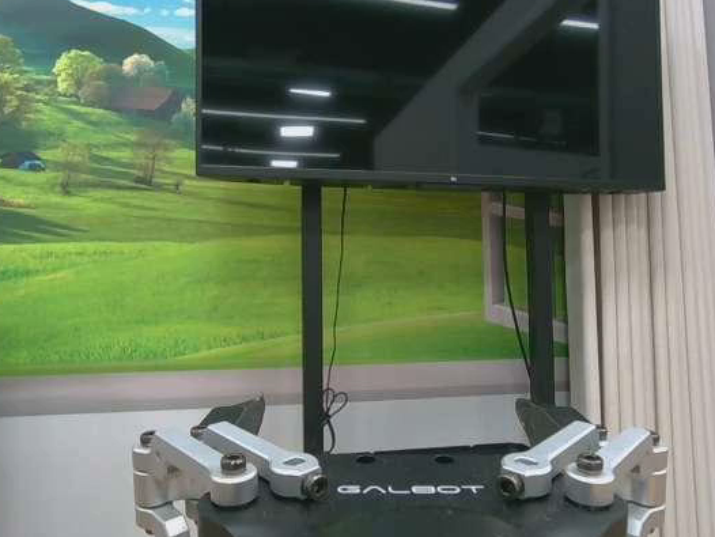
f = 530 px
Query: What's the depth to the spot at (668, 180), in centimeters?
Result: 122.6 centimeters
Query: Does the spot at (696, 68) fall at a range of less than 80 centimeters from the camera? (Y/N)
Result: N
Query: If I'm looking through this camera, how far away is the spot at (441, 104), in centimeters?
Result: 103.9 centimeters
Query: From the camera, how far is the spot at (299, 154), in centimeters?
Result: 98.4 centimeters
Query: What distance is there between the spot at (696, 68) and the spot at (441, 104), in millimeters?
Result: 701 millimeters
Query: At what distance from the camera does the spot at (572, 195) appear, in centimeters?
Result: 124.2 centimeters
